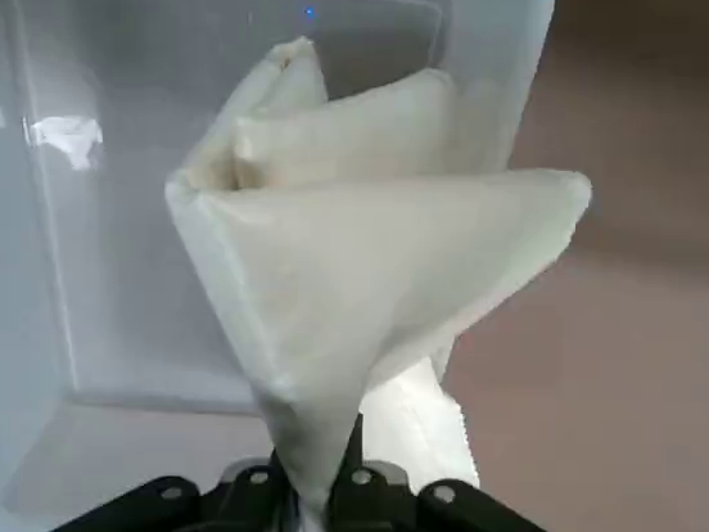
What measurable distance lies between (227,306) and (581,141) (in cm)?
26.0

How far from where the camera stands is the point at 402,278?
0.407 feet

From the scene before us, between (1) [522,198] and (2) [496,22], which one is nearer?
(1) [522,198]

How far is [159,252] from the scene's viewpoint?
31.8 cm

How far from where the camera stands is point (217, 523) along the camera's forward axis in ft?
0.283

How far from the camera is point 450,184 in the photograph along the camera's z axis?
134 millimetres

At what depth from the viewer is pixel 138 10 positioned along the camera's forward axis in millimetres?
255

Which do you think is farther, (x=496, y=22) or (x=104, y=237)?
(x=104, y=237)

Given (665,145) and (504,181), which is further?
(665,145)

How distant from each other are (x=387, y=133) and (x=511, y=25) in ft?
0.275

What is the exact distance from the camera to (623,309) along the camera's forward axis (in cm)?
35.6

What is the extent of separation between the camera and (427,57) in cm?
27.4

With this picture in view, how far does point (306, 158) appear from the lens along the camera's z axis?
14.0 centimetres

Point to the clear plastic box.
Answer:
(132, 284)

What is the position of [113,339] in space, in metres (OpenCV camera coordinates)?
(-0.169, 0.052, 0.347)

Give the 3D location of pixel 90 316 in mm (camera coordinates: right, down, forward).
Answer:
(-180, 35, 336)

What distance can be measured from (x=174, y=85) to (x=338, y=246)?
7.97 inches

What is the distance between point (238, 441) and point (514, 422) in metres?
0.219
